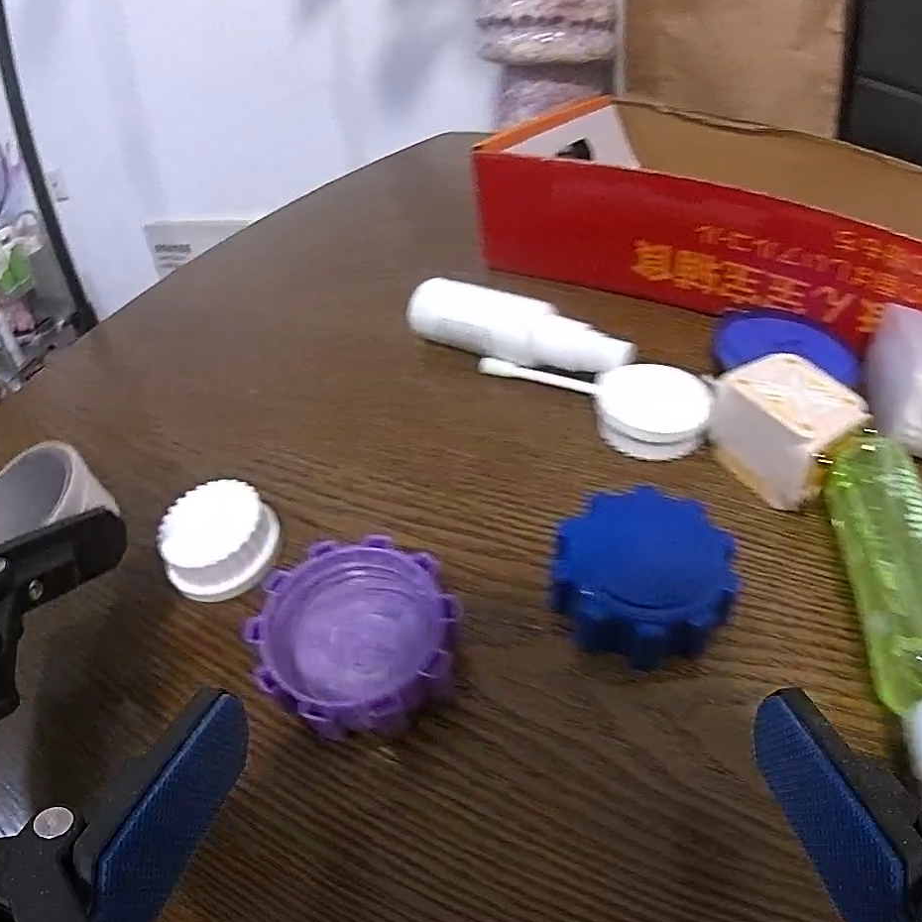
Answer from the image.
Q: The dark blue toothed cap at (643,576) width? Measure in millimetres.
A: About 51 millimetres
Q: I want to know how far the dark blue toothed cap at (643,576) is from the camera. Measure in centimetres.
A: About 15.4 centimetres
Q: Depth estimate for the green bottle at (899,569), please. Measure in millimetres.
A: About 140 millimetres
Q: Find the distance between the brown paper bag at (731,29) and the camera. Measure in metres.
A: About 0.374 metres
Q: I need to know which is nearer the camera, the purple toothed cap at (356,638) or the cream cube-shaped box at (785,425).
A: The purple toothed cap
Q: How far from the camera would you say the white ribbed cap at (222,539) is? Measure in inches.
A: About 6.7 inches
